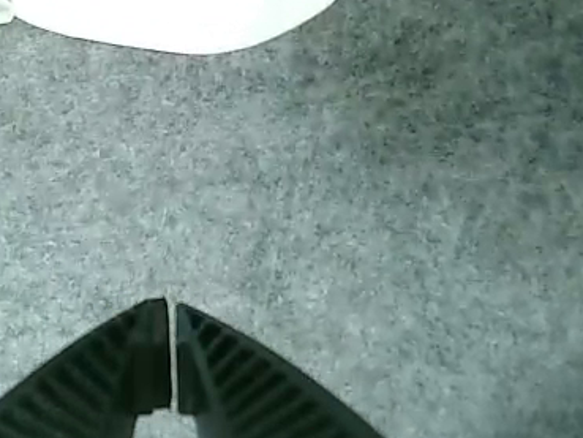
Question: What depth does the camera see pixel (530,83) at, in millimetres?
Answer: Somewhere near 203 millimetres.

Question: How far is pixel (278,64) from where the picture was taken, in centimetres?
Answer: It's about 20.4 centimetres away.

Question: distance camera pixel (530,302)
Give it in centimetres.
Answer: Close to 21.5 centimetres.

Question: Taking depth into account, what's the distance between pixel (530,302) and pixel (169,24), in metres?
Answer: I'd say 0.128 metres.

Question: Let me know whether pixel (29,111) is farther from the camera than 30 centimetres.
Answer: no

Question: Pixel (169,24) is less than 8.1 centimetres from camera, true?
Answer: no

